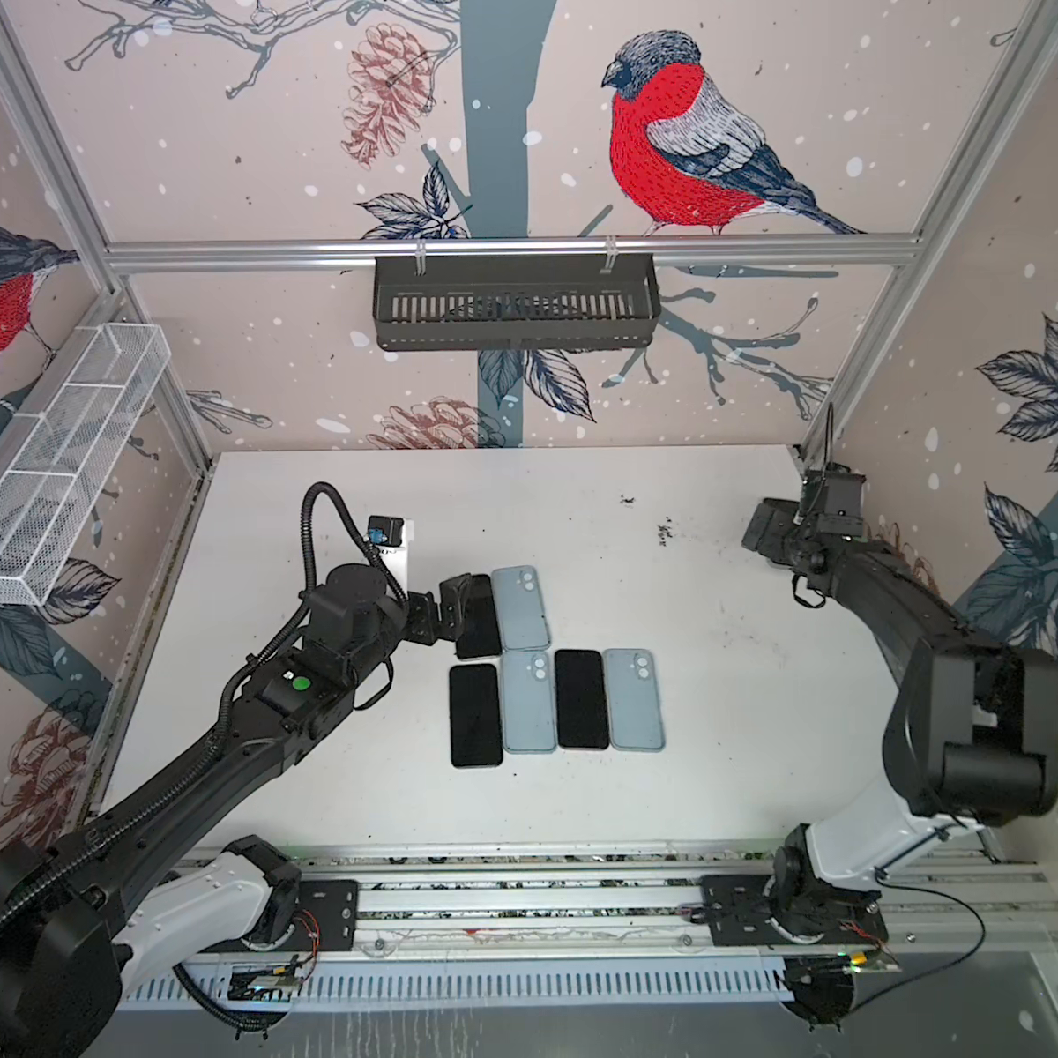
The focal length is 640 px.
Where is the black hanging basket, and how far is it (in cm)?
(456, 302), 110.2 cm
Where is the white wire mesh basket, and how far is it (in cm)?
(11, 553), 71.2 cm
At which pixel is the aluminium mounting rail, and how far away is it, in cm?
(511, 905), 76.4 cm
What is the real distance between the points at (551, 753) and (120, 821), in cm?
56.1
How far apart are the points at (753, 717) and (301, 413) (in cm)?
93.4
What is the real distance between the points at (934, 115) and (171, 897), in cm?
124.9
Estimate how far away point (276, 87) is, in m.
0.83
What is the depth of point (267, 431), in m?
1.25
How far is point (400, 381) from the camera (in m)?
1.17
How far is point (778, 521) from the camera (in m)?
0.86
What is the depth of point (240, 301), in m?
1.05
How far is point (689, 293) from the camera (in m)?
1.05
